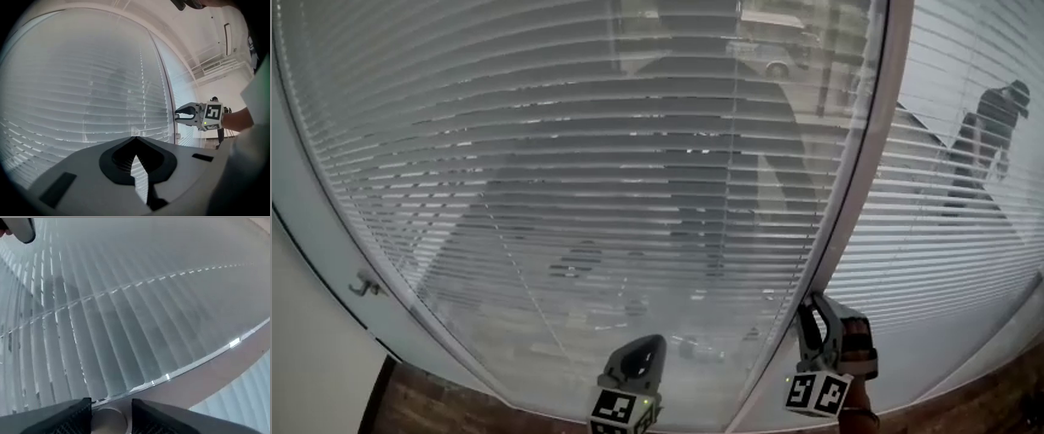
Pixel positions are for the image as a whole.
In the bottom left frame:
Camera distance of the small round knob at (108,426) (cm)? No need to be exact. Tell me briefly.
The camera is 9 cm from the small round knob at (108,426).

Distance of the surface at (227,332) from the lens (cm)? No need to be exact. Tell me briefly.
17 cm from the camera.

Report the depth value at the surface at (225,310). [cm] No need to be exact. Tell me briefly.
Estimated at 19 cm.

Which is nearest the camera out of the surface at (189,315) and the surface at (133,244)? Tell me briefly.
The surface at (189,315) is nearer the lens.

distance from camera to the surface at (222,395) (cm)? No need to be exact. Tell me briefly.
Its depth is about 12 cm.

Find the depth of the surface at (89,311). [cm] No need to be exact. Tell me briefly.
About 17 cm from the camera.

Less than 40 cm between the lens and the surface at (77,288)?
yes

